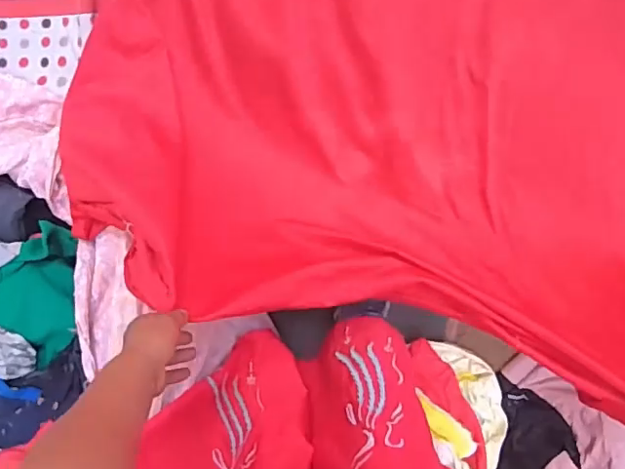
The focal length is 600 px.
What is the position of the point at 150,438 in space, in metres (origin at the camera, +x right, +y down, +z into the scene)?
(-0.238, 0.301, 0.828)

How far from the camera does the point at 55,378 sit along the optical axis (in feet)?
2.789

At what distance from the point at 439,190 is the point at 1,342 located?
72.6 centimetres

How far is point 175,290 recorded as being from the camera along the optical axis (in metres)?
0.710

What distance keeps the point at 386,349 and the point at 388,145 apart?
1.044 ft

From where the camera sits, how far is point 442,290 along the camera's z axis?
0.851 m

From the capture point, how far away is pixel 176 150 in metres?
0.853

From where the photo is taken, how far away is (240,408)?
88.2cm

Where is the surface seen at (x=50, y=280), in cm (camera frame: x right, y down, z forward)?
(-39.3, 6.3, 84.1)

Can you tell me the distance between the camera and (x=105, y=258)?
0.872m

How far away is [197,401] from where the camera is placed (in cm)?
86.7

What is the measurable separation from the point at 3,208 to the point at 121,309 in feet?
0.846

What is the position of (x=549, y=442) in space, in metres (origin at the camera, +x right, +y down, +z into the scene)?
(0.463, 0.383, 1.036)

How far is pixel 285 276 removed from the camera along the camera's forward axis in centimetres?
81.0

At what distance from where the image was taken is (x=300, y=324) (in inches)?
39.33
